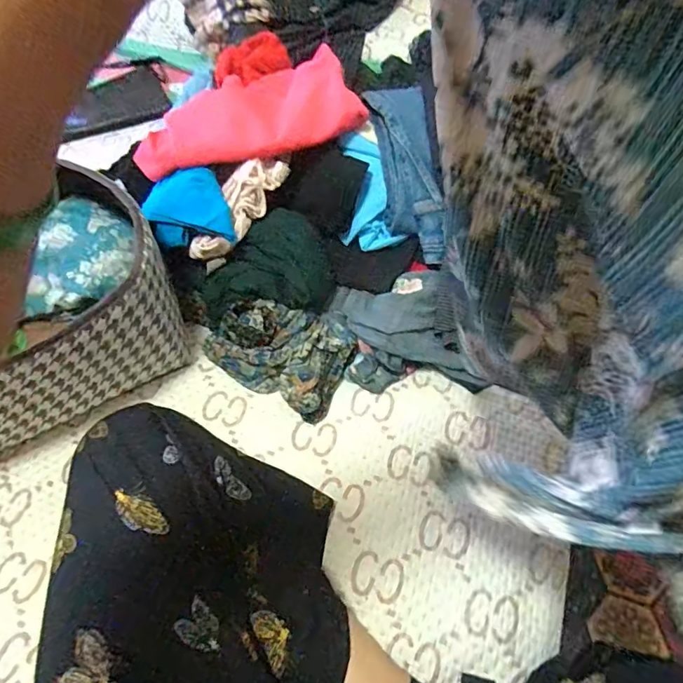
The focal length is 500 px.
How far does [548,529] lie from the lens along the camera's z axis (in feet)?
1.224

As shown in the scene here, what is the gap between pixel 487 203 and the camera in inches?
9.68

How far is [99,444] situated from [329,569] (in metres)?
0.267

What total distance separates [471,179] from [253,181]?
471 millimetres

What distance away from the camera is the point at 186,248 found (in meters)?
0.676

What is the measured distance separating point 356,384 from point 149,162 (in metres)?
0.395

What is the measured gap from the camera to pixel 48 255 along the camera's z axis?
26.64 inches

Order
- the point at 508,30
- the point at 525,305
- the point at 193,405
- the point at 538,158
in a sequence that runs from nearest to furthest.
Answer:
the point at 508,30 → the point at 538,158 → the point at 525,305 → the point at 193,405

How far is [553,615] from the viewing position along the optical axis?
531 mm

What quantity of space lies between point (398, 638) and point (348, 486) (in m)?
0.159

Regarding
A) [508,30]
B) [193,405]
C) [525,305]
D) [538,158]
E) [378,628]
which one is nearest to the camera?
[508,30]

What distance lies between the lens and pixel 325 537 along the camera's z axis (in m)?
0.553

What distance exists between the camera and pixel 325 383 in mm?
640

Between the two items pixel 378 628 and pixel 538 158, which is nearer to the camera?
pixel 538 158

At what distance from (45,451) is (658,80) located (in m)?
0.675

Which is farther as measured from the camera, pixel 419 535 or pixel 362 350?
pixel 362 350

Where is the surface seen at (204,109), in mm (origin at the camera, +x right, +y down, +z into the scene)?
(-186, -316, 686)

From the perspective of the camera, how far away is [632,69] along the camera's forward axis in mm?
163

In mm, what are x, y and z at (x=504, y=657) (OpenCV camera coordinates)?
(161, 311, 498)

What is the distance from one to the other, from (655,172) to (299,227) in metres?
0.505

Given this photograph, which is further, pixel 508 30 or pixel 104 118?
pixel 104 118

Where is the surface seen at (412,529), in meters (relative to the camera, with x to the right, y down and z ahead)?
(0.079, 0.207, 0.557)

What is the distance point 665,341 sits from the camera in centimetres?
22.6
